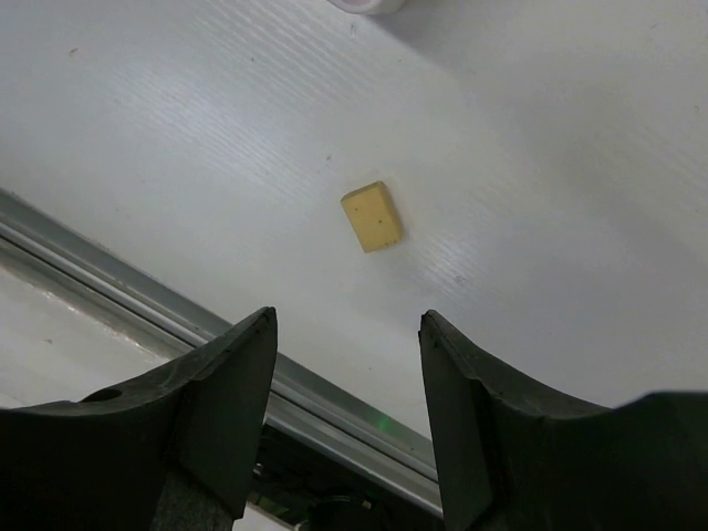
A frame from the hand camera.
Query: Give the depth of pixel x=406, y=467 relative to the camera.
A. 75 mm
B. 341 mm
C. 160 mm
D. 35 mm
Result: B. 341 mm
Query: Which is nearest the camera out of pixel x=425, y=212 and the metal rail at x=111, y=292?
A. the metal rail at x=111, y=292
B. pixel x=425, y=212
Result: B. pixel x=425, y=212
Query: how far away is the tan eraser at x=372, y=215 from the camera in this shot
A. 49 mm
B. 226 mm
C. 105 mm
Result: B. 226 mm
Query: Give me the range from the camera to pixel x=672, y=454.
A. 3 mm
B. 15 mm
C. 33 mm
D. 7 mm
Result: C. 33 mm
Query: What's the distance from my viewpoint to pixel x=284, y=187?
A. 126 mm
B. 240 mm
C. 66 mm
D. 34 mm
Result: B. 240 mm
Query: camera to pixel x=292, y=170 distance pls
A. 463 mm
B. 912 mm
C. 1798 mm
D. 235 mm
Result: D. 235 mm
